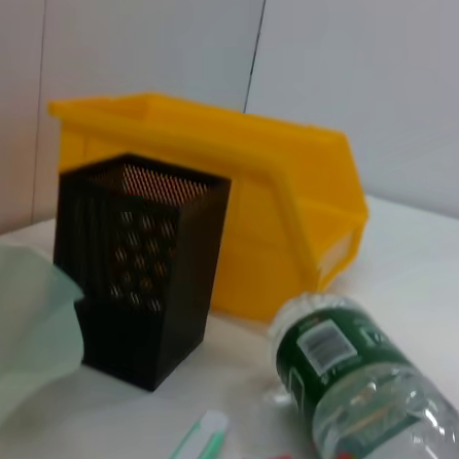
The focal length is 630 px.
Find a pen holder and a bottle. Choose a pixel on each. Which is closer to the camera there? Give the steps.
Pen holder: pixel (140, 271), depth ≈ 32.2 cm
Bottle: pixel (361, 394), depth ≈ 27.2 cm
Depths: 27.2 < 32.2
Closer: bottle
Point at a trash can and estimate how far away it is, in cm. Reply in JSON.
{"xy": [258, 218], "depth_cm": 39.9}
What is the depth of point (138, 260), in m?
0.321
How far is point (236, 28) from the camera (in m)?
0.781
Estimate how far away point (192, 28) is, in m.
0.695
